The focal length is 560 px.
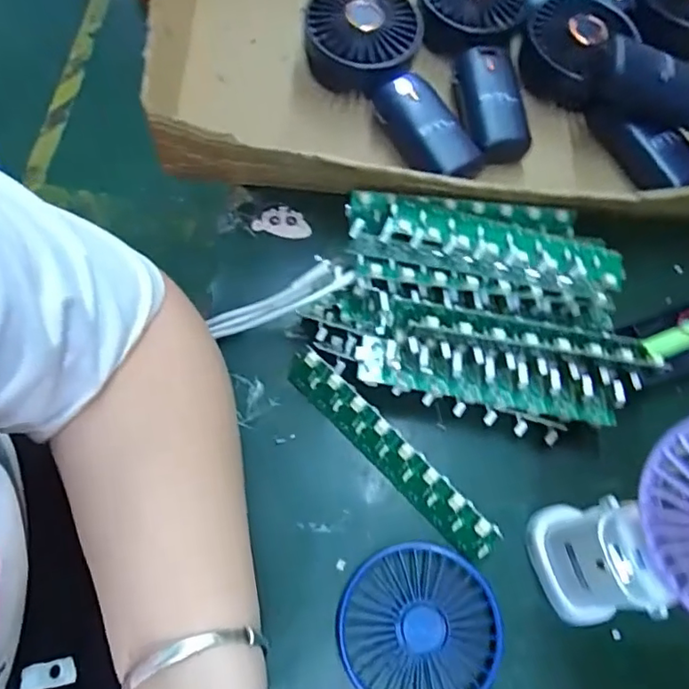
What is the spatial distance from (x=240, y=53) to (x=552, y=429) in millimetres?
375

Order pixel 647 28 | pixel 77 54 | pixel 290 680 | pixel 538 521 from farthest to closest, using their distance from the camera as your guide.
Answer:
pixel 77 54 → pixel 647 28 → pixel 538 521 → pixel 290 680

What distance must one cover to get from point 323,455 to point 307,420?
25 millimetres

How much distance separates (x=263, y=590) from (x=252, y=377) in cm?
12.9

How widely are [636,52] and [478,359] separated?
10.13 inches

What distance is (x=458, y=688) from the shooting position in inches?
11.37

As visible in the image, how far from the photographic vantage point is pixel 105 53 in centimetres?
139.2

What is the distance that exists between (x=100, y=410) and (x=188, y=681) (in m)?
0.130

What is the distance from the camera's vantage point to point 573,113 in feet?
1.512

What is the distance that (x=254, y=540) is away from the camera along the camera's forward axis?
33.0 cm

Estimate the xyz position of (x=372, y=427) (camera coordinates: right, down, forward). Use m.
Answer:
(0.017, 0.049, 0.328)

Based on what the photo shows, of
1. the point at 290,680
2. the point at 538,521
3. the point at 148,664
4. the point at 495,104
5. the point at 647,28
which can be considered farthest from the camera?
the point at 647,28

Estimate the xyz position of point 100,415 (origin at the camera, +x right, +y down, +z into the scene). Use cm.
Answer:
(-11.9, 3.5, 27.6)

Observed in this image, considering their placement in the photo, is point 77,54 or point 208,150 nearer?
point 208,150

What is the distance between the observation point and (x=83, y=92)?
54.48 inches

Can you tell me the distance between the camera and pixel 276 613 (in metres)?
0.314

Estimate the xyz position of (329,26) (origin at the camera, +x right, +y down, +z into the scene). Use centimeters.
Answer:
(-1.1, -23.2, 42.6)

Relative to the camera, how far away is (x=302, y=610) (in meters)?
0.312

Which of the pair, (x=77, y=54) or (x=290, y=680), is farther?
(x=77, y=54)

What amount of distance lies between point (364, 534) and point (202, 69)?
382mm

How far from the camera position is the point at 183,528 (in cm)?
26.4

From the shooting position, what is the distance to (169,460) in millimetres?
277

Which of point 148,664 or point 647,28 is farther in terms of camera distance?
point 647,28
